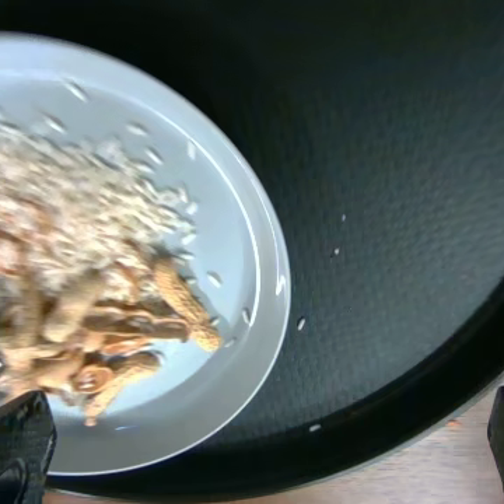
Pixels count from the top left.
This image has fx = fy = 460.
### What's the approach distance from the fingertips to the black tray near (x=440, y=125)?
115 millimetres

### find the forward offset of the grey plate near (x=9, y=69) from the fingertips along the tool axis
92 millimetres

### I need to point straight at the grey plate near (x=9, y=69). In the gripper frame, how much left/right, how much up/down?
89 millimetres left, then 61 millimetres up

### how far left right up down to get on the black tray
66 millimetres right, then 38 millimetres up

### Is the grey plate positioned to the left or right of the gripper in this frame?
left

